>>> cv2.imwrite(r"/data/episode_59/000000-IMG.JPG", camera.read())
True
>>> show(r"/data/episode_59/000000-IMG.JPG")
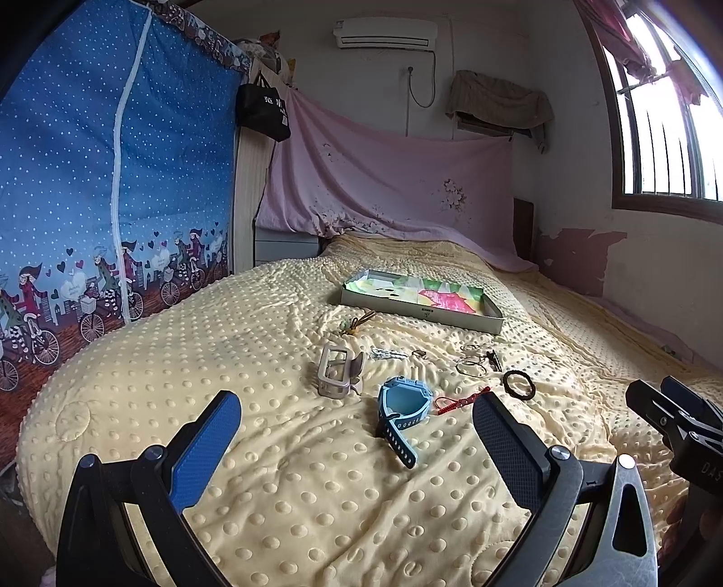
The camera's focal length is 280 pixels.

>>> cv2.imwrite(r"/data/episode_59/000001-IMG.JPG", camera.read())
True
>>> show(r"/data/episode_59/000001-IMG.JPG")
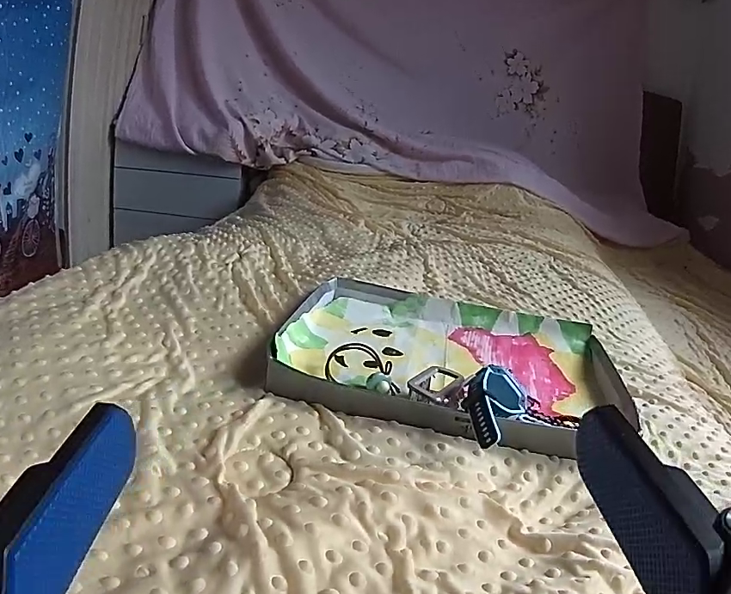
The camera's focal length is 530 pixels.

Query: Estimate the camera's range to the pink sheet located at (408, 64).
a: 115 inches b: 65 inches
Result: b
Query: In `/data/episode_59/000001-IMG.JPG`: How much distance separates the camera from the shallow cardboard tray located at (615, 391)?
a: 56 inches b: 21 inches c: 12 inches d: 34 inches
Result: b
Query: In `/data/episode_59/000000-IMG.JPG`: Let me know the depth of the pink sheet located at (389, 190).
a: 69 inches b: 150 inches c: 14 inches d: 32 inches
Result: a
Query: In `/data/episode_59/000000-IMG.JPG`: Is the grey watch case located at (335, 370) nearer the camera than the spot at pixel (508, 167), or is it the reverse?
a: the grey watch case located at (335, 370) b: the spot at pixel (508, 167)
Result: a
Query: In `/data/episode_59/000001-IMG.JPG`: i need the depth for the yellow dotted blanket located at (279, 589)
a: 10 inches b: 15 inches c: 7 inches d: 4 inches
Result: a
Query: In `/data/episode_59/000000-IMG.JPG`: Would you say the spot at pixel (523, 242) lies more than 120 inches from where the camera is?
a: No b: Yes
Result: a
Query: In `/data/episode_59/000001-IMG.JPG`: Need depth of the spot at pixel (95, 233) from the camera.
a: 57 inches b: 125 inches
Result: a
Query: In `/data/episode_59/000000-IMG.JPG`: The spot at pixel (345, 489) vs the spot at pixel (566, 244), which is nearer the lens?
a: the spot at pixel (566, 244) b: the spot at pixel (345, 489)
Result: b
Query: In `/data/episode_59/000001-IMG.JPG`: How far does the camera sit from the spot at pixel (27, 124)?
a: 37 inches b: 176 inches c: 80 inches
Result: a
